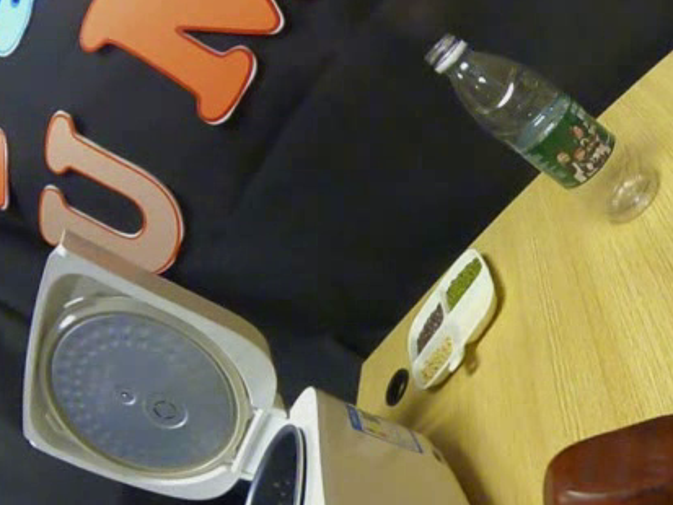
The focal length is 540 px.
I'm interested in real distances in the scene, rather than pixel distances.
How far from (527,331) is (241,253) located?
1.614 ft

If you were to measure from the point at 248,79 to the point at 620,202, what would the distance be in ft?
1.58

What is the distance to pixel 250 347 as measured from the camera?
16.85 inches

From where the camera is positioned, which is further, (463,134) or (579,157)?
(463,134)

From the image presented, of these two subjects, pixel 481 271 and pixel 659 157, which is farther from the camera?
pixel 481 271

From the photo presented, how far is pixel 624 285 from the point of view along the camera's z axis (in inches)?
13.45

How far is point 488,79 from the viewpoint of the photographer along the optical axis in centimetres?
34.5

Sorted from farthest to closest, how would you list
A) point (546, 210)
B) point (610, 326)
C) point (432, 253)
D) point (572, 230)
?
point (432, 253)
point (546, 210)
point (572, 230)
point (610, 326)

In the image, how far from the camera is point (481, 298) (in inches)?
20.97

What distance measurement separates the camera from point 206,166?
728mm

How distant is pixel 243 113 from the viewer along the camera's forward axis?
667 millimetres

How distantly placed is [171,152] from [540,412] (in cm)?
61.2

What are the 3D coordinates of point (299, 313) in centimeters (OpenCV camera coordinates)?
(-6.6, 10.9, 86.9)

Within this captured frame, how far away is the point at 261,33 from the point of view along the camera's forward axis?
59.5 centimetres

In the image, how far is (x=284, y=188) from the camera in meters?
0.73

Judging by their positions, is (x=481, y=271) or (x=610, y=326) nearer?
(x=610, y=326)

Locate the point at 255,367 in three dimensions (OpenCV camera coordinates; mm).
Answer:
(-75, 104, 436)

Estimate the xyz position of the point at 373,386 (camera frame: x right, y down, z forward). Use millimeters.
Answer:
(46, 223, 767)

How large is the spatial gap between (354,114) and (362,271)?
0.27 metres

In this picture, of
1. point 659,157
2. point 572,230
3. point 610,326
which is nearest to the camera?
point 610,326

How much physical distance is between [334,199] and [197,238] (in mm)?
240

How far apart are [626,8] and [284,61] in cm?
41.1

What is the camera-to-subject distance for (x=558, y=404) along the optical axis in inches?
13.68
